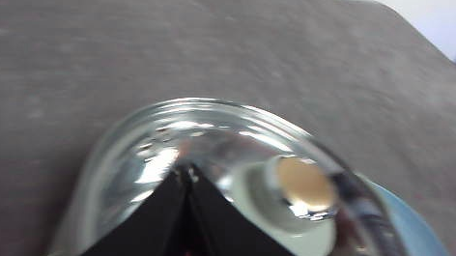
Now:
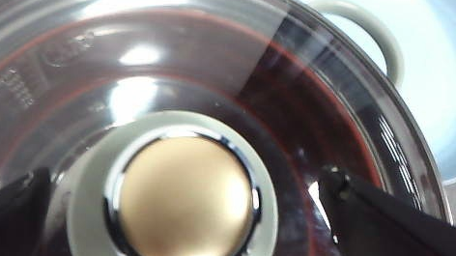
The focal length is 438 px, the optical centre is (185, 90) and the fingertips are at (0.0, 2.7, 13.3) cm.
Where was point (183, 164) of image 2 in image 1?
[302, 169]
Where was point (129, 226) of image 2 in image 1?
[283, 186]
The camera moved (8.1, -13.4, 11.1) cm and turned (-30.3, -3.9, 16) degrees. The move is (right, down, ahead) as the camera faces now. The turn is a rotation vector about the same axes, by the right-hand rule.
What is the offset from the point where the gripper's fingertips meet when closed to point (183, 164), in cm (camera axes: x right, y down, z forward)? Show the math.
In image 1: (302, 169)
Lens distortion: small
Corrected for the turn = (302, 169) rotated by (30.3, 3.9, -16) degrees = (328, -113)
Disparity in y = -113 - 164 = -277 px
Pixels from centre = -113 - 90 = -203 px
Depth = (focal length * move down - pixels from centre * move ahead) / disparity = (438 * (-13.4) - (-203) * 11.1) / (-277) = (-5869.2 - (-2253.3)) / (-277) = -3615.9 / (-277) = 13.1 cm
Right of the camera = (x - centre x) * depth / focal length = (183 - 185) * 13.1 / 438 = -0.1 cm
Down from the camera = (y - centre y) * depth / focal length = (164 - 90) * 13.1 / 438 = 2.2 cm
Offset = (right, down, depth) - fingertips = (-0.1, 2.2, 13.1) - (0.0, 2.7, 13.3) = (-0.1, -0.5, -0.2) cm
Would the fingertips close on that exact spot? yes
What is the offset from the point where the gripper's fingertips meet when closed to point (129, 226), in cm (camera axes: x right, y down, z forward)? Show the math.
In image 1: (283, 186)
Lens distortion: small
Corrected for the turn = (283, 186) rotated by (30.3, 3.9, -16) degrees = (310, -87)
Disparity in y = -87 - 226 = -313 px
Pixels from centre = -87 - 90 = -177 px
Depth = (focal length * move down - pixels from centre * move ahead) / disparity = (438 * (-13.4) - (-177) * 11.1) / (-313) = (-5869.2 - (-1964.7)) / (-313) = -3904.5 / (-313) = 12.5 cm
Right of the camera = (x - centre x) * depth / focal length = (129 - 185) * 12.5 / 438 = -1.6 cm
Down from the camera = (y - centre y) * depth / focal length = (226 - 90) * 12.5 / 438 = 3.9 cm
Offset = (right, down, depth) - fingertips = (-1.6, 3.9, 12.5) - (0.0, 2.7, 13.3) = (-1.6, 1.2, -0.8) cm
Would the fingertips close on that exact spot? yes
